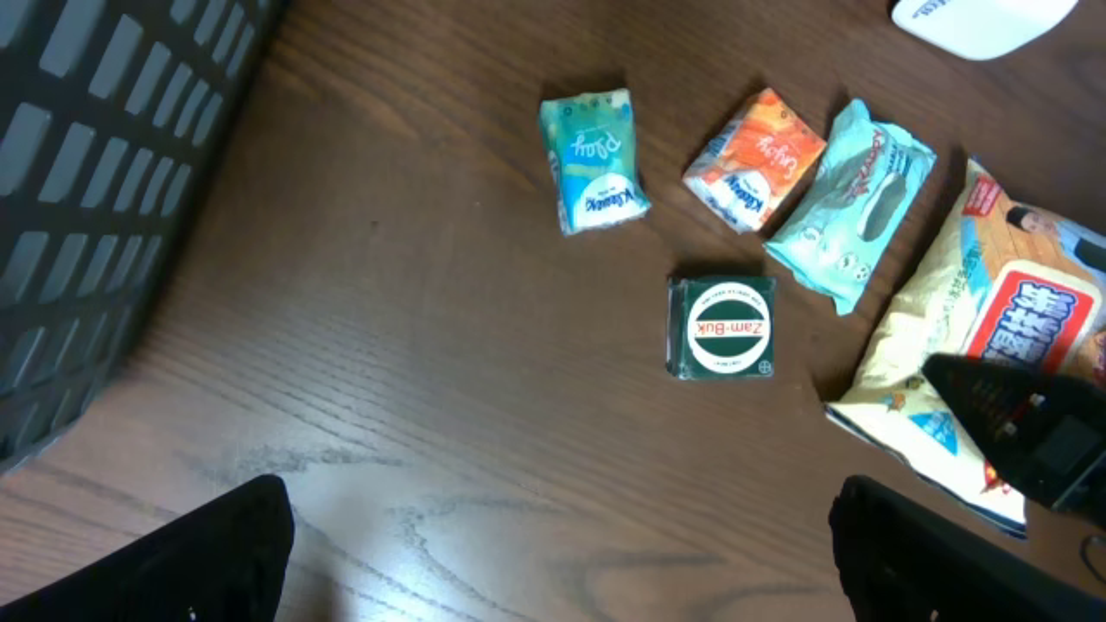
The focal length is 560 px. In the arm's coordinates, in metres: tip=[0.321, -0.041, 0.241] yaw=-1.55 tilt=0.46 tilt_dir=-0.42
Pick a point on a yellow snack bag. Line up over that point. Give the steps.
Yellow snack bag: at (999, 296)
Spot straight below the gripper: (469, 349)
Gap right in the picture ≈ 0.325 m
Gap up in the picture ≈ 0.035 m
Picture right, in the arm's axes = (cos(yaw), sin(yaw)) = (cos(-1.55), sin(-1.55)) = (0.021, -1.000)
Picture up, in the arm's axes = (-sin(yaw), cos(yaw)) = (1.000, 0.021)
Move = gap right × picture right + gap up × picture up = 0.325 × (0.021, -1.000) + 0.035 × (1.000, 0.021) = (0.042, -0.324) m
Goal = tip + move = (0.321, -0.041) + (0.042, -0.324) = (0.363, -0.365) m
Length of the move = √(0.042² + (-0.324)²) = 0.327 m
Already lined up (within 0.02 m)? 0.327 ≥ 0.02, so no
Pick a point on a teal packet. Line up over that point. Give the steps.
Teal packet: at (832, 241)
Spot straight below the gripper: (469, 349)
Gap right in the picture ≈ 0.215 m
Gap up in the picture ≈ 0.069 m
Picture right, in the arm's axes = (cos(yaw), sin(yaw)) = (cos(-1.55), sin(-1.55)) = (0.021, -1.000)
Picture up, in the arm's axes = (-sin(yaw), cos(yaw)) = (1.000, 0.021)
Move = gap right × picture right + gap up × picture up = 0.215 × (0.021, -1.000) + 0.069 × (1.000, 0.021) = (0.074, -0.214) m
Goal = tip + move = (0.321, -0.041) + (0.074, -0.214) = (0.395, -0.255) m
Length of the move = √(0.074² + (-0.214)²) = 0.226 m
Already lined up (within 0.02 m)? 0.226 ≥ 0.02, so no
